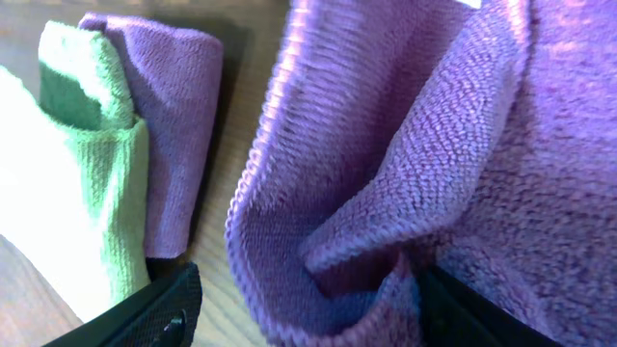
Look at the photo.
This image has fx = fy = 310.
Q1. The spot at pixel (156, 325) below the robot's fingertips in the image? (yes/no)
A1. Yes.

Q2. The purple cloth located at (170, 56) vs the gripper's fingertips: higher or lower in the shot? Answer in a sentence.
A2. In the shot, the purple cloth located at (170, 56) appears higher than the gripper's fingertips.

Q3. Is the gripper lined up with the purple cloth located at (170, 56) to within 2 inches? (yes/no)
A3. no

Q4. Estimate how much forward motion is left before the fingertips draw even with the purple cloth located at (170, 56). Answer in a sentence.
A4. The purple cloth located at (170, 56) lies ahead of the gripper tips, along the gripper axis, by 4 inches.

